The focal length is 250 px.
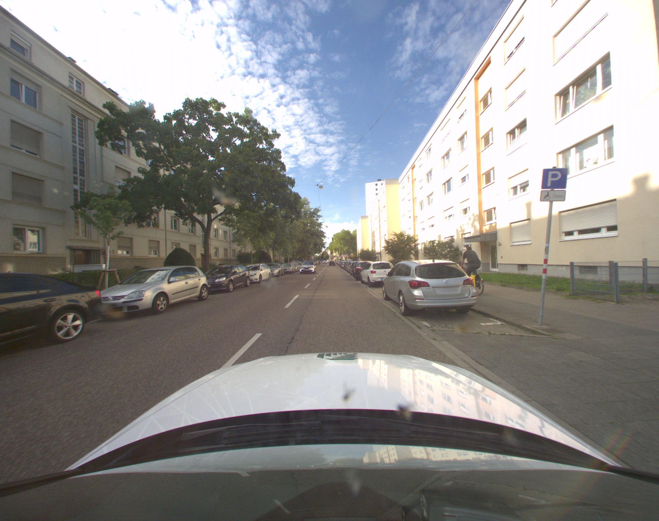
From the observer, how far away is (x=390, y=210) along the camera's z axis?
45.4 metres

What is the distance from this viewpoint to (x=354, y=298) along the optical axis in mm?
10103

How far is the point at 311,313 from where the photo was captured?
23.6ft

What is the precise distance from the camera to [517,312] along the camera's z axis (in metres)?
6.16

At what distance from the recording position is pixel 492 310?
6.64 m

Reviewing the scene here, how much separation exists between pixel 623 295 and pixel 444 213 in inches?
743

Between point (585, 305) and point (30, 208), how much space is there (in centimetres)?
2706

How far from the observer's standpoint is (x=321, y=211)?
226 ft

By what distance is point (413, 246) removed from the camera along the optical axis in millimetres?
31685

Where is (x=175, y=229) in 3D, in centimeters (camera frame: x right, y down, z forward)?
(-1924, -348, 2983)

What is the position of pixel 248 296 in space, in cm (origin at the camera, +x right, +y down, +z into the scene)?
(-370, 160, 1068)

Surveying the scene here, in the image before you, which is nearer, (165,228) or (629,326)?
(629,326)

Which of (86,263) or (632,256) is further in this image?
(86,263)

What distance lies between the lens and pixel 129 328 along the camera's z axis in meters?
5.83

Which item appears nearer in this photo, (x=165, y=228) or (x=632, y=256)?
(x=632, y=256)

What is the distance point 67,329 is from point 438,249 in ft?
77.0

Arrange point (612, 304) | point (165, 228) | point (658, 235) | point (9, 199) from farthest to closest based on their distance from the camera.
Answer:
point (165, 228)
point (9, 199)
point (658, 235)
point (612, 304)

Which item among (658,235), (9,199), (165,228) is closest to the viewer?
(658,235)

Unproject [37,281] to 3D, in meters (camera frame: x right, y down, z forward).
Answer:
(-5.56, 0.41, 4.62)

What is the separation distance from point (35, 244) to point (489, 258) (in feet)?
101

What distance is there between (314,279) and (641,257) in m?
16.9

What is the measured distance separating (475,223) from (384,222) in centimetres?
3033

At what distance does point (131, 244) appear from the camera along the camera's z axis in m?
22.7
